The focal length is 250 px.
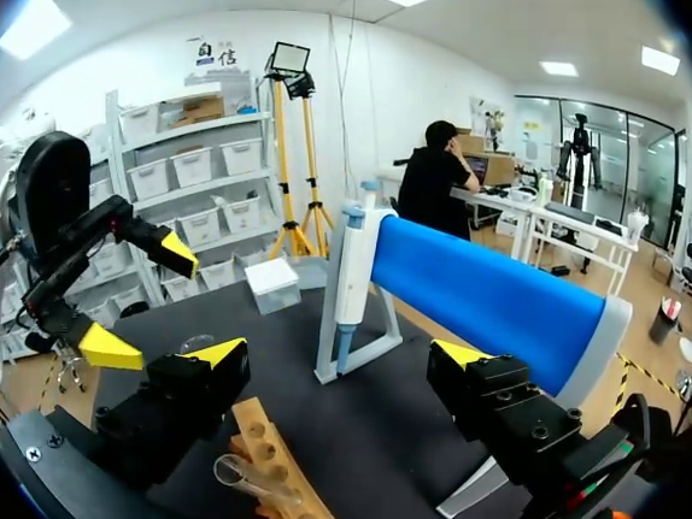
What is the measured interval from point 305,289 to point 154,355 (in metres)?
0.402

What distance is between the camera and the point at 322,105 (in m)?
2.148

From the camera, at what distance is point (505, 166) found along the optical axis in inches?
106.10

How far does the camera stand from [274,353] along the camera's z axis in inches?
17.11

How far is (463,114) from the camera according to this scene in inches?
124.32

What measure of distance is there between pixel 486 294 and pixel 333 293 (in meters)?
0.204

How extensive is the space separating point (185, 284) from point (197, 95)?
1417mm

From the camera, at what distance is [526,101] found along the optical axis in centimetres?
364.3

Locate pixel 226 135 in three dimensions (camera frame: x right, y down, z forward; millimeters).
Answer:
(-994, -1029, 1765)

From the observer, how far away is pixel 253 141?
4.969 ft

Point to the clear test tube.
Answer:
(251, 476)

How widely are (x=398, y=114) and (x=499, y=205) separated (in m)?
1.862

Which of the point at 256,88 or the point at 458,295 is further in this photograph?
the point at 256,88

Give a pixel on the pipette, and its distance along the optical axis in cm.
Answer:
[341, 279], 25.1 cm

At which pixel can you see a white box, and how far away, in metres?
(271, 284), 0.534 metres

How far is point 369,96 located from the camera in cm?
237.1

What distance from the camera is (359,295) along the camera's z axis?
0.252 metres

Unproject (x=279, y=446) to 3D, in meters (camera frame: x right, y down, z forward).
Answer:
(-0.067, 0.191, 0.201)

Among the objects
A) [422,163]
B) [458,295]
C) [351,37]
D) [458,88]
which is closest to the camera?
[458,295]

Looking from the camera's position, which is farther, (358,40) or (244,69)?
(358,40)
